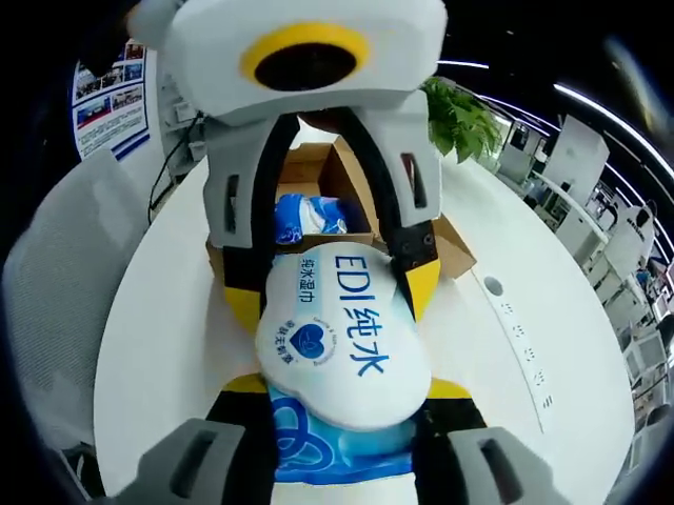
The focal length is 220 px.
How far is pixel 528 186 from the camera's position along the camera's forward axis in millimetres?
2290

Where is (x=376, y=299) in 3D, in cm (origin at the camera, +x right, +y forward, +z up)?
(1.4, 10.3, -1.3)

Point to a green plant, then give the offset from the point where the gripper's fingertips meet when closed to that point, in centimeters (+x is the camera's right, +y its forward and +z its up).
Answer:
[464, 116], offset (25.8, 23.0, 41.1)

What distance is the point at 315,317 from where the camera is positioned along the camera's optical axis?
0.092 m

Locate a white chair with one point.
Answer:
(63, 273)

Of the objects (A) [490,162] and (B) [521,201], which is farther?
(A) [490,162]

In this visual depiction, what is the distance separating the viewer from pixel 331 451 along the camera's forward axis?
2.40 inches

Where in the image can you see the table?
(158, 359)

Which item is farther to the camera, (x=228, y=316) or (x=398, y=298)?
(x=228, y=316)

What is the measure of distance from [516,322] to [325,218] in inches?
12.57

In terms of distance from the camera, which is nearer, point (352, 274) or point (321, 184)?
point (352, 274)

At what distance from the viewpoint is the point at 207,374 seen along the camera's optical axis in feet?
0.556

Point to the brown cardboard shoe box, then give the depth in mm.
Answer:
[448, 247], 215 mm

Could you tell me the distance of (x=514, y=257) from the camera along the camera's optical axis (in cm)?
37.6

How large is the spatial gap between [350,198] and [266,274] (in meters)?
0.194

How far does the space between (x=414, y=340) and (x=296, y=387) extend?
0.173 ft

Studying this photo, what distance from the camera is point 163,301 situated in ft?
0.680

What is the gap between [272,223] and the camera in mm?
107

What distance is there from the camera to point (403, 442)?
65 millimetres

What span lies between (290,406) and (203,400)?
0.154m

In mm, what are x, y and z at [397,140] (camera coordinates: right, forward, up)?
(21, 76, 53)
